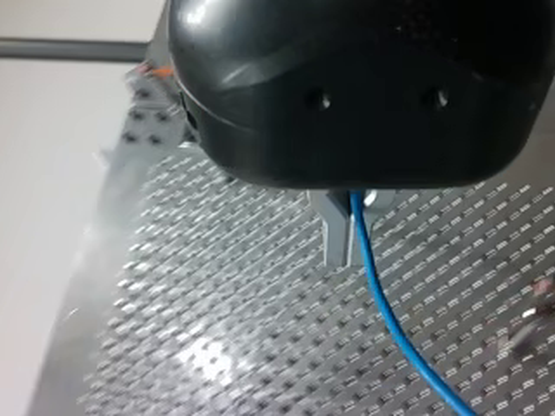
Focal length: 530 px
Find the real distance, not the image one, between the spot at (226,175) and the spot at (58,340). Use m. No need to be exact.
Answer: The distance is about 0.22 meters.
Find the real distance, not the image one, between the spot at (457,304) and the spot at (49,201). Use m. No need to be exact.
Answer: The distance is about 0.44 meters.
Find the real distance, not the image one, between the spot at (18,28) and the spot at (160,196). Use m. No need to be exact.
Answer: The distance is about 0.39 meters.
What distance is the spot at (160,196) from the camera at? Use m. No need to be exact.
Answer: Roughly 0.55 meters from the viewpoint.
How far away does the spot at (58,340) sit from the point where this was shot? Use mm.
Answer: Roughly 503 millimeters from the viewpoint.
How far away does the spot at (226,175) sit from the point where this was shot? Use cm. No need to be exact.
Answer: 55 centimeters or so.
